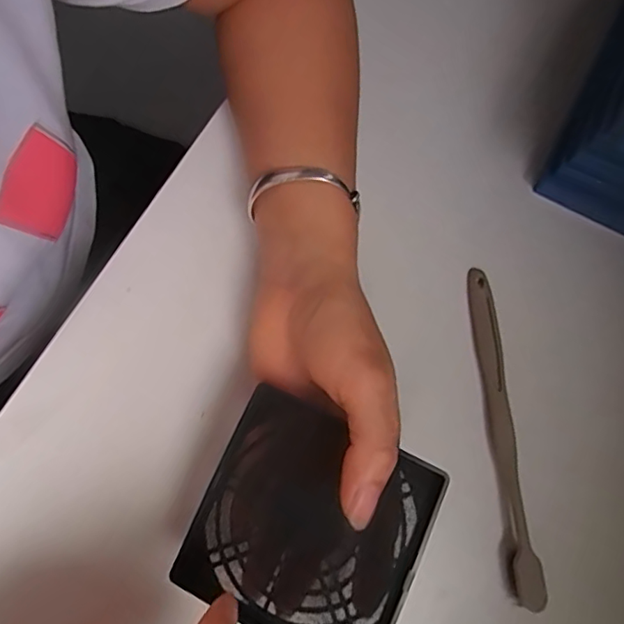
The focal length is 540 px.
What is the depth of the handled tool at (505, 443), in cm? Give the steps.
Edges: (470, 269), (534, 612)
Real size across the view: about 19.2 cm
Apparent size = sqrt((534 - 470)^2 + (612 - 269)^2) = 349 px
Depth = focal length * real size / apparent size = 540 * 19.2 / 349 = 29.7 cm
